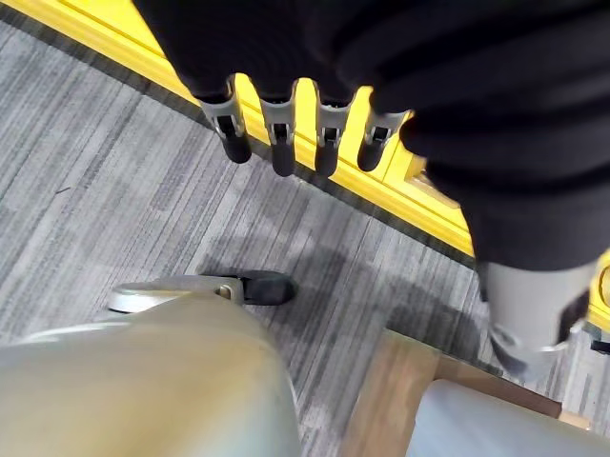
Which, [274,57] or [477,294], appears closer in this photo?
[274,57]

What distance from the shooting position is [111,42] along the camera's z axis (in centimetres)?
37.0

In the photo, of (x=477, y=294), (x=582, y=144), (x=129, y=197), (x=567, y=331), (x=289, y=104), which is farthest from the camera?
(x=477, y=294)

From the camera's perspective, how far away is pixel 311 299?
0.617 meters

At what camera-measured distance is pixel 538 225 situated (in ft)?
0.240

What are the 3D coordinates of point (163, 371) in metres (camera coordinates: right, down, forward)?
(-0.075, 0.064, 0.152)

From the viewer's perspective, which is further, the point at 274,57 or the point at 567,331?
the point at 567,331

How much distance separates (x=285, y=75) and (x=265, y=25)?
20 millimetres

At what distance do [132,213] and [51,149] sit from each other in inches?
6.82

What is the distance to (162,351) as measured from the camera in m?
0.174

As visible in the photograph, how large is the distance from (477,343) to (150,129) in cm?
83.7

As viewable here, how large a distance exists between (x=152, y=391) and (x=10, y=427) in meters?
0.048

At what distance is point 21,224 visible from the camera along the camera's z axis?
0.508 m

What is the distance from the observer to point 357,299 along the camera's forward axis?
63.9cm

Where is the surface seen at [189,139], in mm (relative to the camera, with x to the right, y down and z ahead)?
(-236, -206, 579)

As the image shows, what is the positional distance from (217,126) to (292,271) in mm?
490

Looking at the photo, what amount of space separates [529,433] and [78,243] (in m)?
0.713

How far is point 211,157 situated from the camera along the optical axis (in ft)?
1.925

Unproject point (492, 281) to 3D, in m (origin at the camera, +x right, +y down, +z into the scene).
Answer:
(0.060, 0.012, 0.099)

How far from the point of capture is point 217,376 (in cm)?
16.6

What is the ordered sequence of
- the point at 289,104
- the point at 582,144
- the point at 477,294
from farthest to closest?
the point at 477,294 → the point at 289,104 → the point at 582,144

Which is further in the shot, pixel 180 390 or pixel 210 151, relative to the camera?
pixel 210 151

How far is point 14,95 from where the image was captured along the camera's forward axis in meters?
0.516
